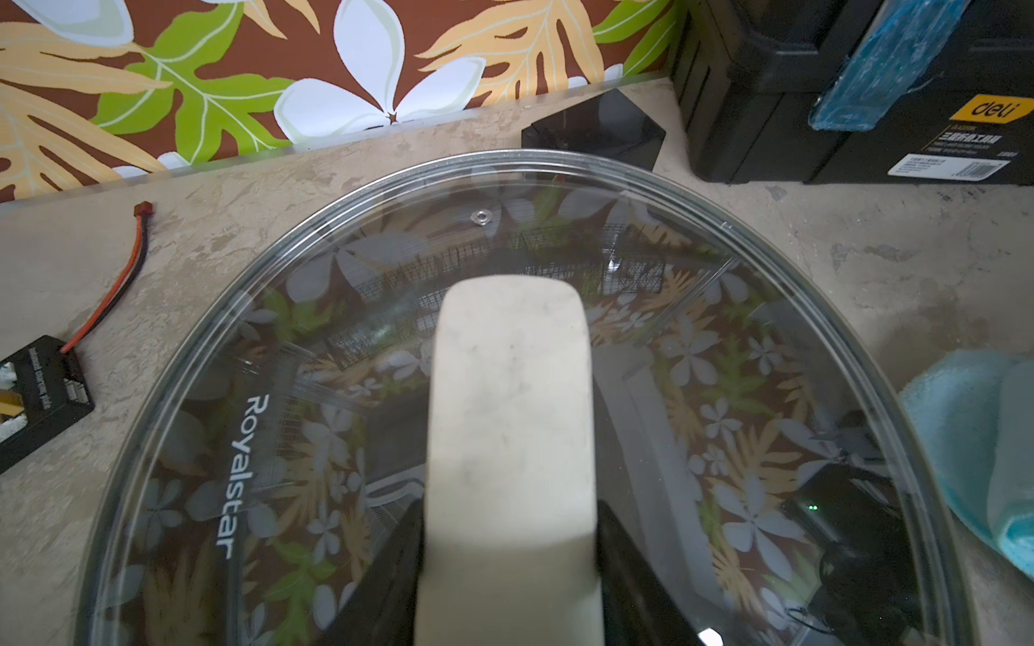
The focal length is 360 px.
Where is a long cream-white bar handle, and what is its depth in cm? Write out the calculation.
Pixel: (510, 392)
Edge pixels: (426, 460), (594, 460)
Apparent size = 594 - 426 = 168 px
Physical size: about 3.9 cm
Distance = focal length * physical size / apparent size = 360 * 3.9 / 168 = 8.4 cm
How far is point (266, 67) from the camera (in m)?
0.346
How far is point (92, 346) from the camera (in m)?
0.279
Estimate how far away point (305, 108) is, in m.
0.384
